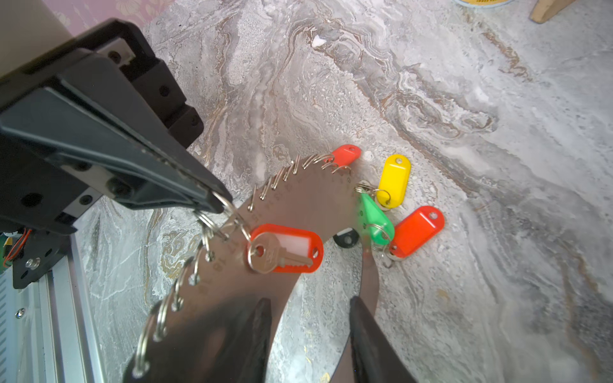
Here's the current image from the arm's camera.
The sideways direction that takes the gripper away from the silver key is right.
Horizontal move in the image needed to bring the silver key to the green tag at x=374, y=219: right.
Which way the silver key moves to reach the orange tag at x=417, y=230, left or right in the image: right.
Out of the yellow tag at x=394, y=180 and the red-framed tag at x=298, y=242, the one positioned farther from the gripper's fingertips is the yellow tag.
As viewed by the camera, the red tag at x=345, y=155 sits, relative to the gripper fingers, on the right.
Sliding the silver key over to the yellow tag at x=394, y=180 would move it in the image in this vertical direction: up.
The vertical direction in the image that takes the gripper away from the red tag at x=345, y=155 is down.
